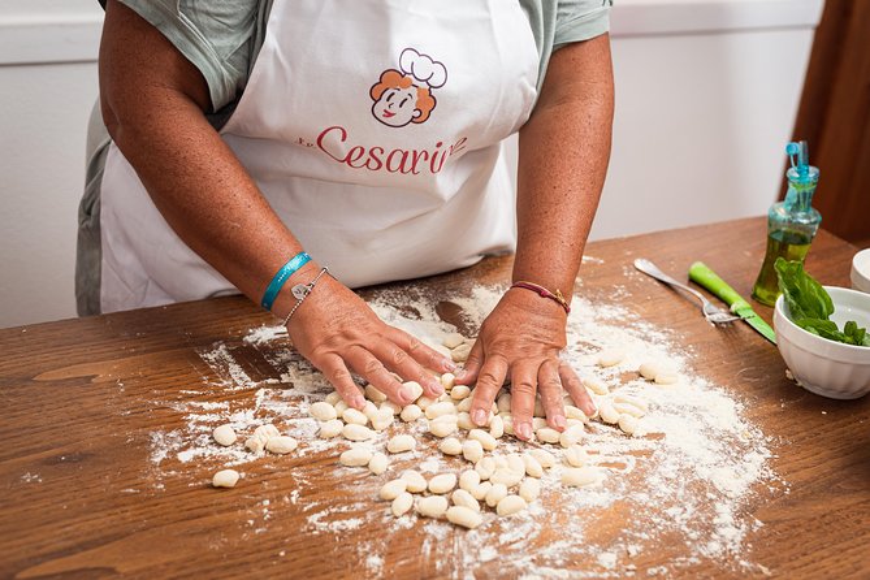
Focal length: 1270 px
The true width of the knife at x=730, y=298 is 0.02 m.
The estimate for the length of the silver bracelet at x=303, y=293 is 0.07 m.
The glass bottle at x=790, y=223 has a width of 0.06 m.
